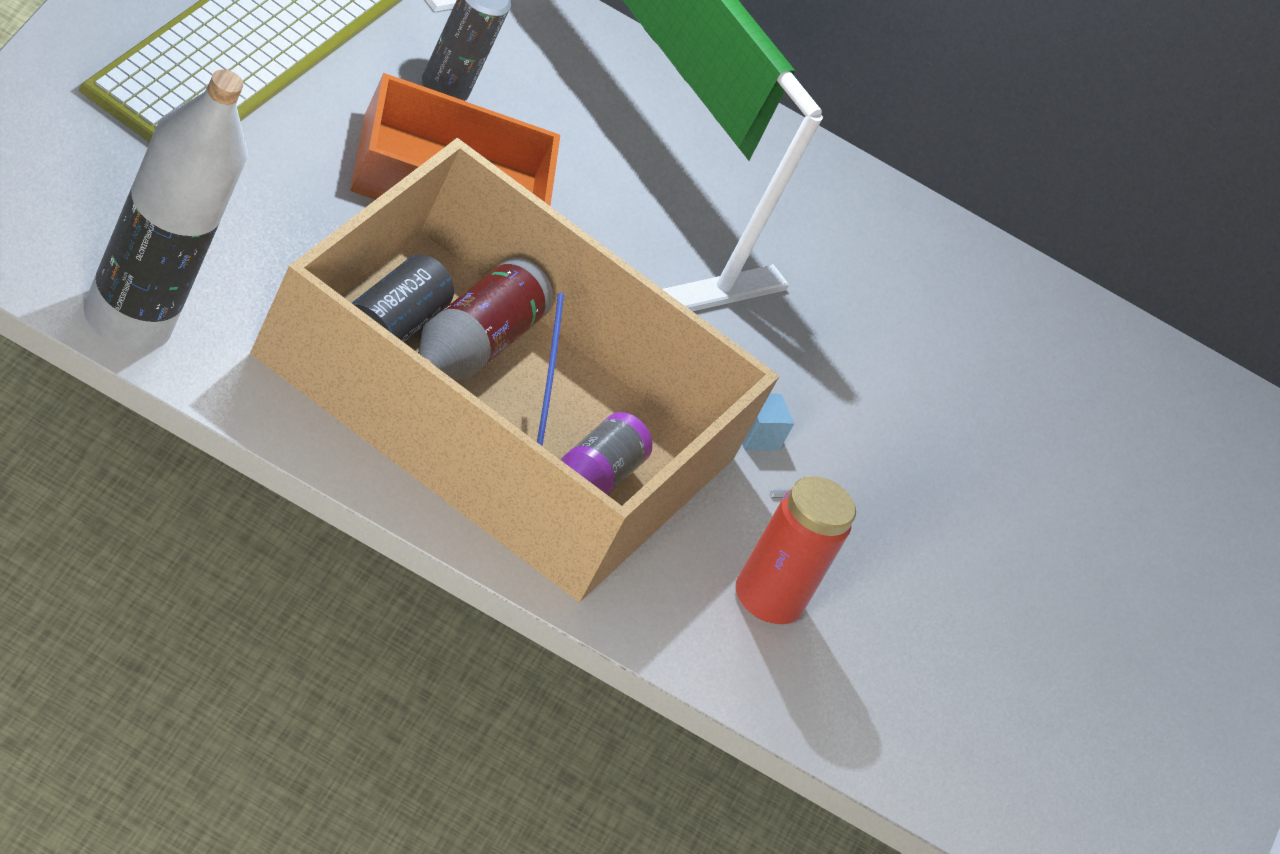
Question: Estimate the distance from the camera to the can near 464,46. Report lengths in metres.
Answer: 4.88 m

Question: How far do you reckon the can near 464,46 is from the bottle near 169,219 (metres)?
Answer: 0.58 m

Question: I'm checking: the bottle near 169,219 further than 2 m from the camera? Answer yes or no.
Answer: Yes

